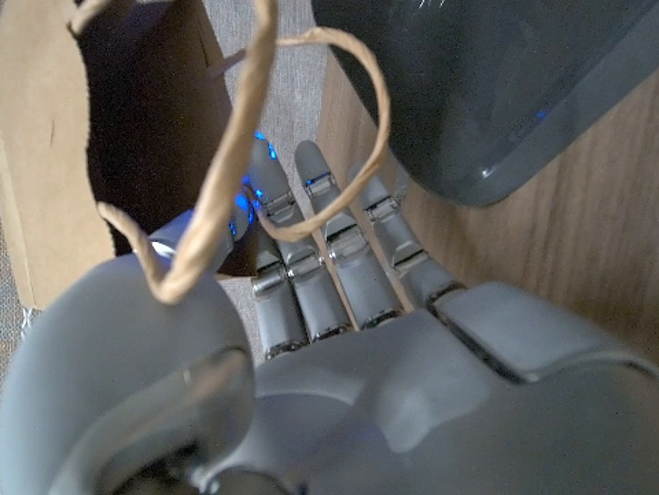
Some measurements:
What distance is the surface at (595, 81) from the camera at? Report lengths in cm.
That's 12.4 cm.
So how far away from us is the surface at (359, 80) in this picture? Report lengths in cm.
The depth is 20.2 cm.
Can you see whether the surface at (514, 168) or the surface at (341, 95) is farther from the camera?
It would be the surface at (341, 95).
